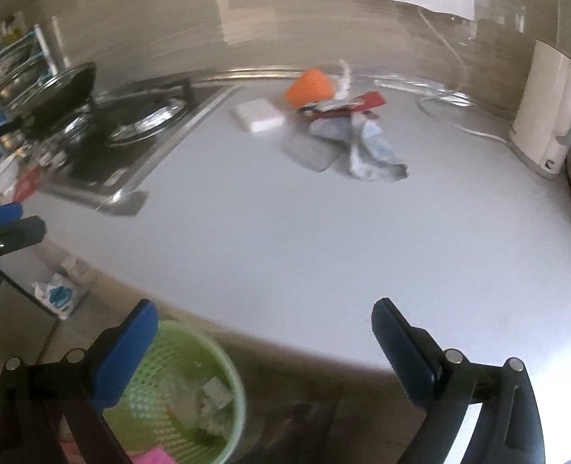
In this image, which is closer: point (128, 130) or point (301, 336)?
Point (301, 336)

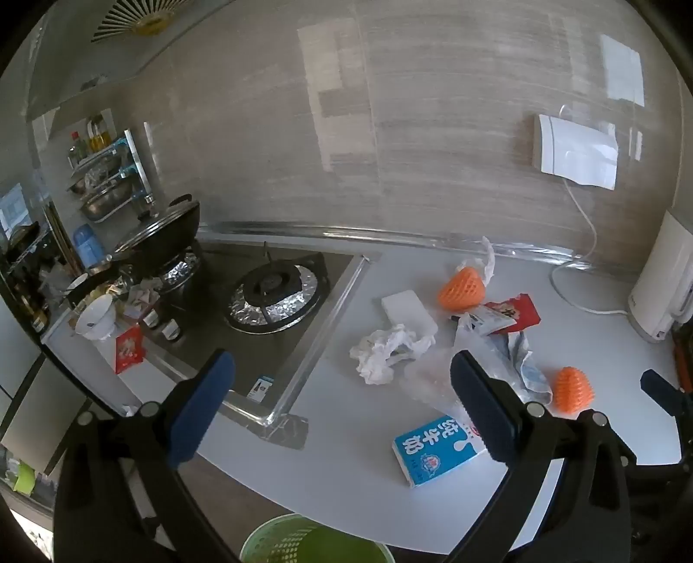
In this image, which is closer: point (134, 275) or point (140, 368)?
Point (140, 368)

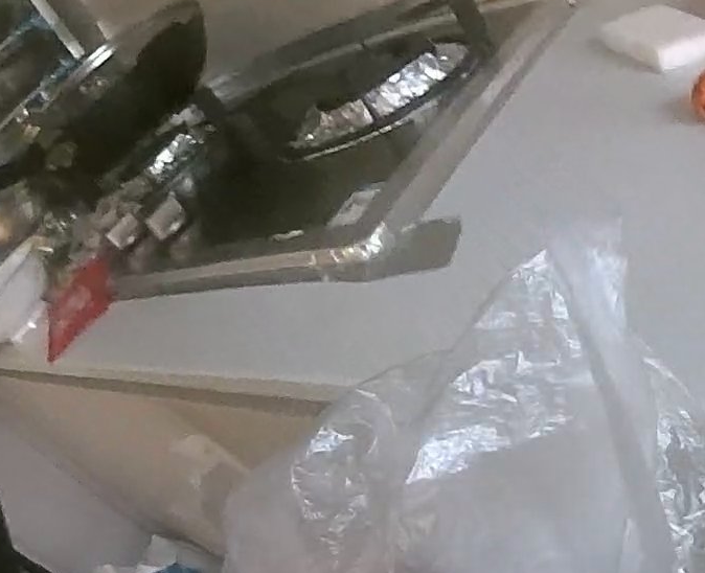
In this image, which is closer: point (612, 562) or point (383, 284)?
Point (612, 562)

